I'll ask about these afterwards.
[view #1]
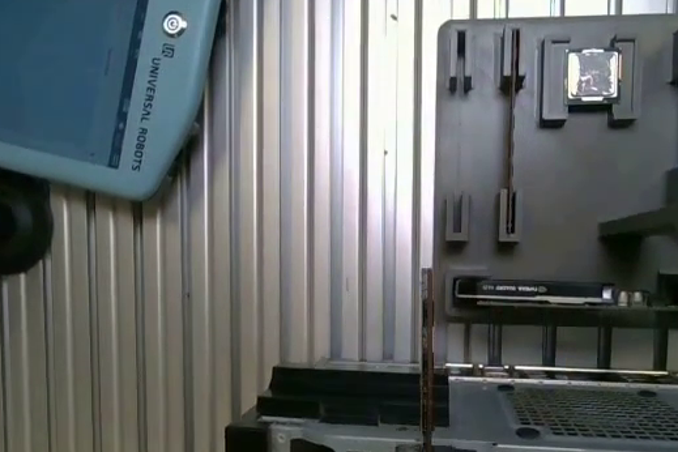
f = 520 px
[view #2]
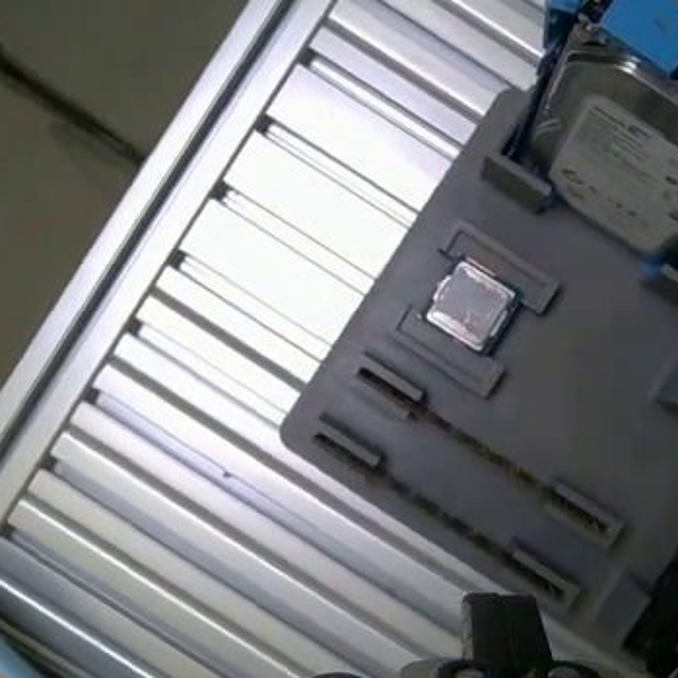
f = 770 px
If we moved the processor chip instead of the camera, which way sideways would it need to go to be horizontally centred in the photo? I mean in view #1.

left

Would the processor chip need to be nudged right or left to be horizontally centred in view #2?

left

